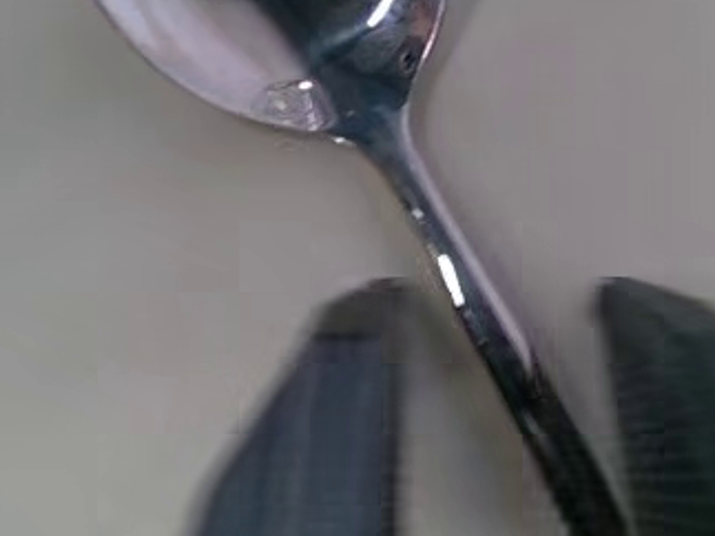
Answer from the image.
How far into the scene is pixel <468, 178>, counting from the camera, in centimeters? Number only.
10.7
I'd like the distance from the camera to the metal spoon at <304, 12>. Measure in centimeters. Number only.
10.0
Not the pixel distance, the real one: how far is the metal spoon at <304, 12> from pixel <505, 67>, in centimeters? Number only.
2.7
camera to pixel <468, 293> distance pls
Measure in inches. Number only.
4.0
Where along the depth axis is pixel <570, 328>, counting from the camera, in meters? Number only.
0.101
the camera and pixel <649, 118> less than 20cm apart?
Yep.
